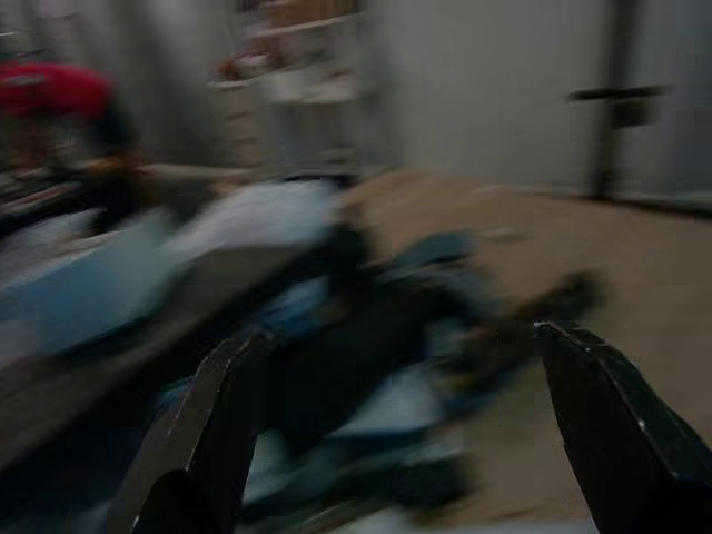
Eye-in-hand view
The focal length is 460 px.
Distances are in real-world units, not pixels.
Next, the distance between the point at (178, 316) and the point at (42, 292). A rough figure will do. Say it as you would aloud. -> eight centimetres
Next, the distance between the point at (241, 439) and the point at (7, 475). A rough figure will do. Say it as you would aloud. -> eighteen centimetres
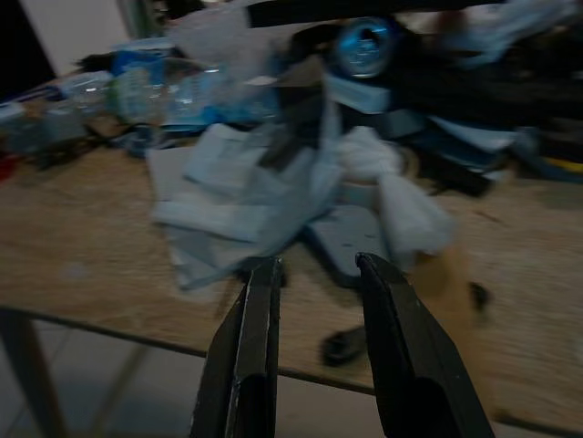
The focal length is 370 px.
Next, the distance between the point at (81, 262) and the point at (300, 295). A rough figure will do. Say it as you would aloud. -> sixteen centimetres
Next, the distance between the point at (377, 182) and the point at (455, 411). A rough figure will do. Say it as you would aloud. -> twenty centimetres
